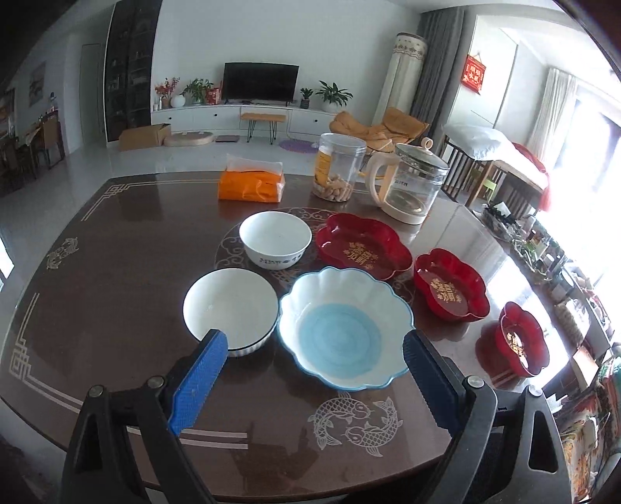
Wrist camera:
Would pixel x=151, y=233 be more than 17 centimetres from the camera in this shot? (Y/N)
Y.
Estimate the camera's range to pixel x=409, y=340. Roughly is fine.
I'd say 10 centimetres.
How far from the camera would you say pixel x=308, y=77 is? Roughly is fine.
Somewhere near 216 centimetres.
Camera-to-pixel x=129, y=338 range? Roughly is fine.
Close to 25 centimetres.
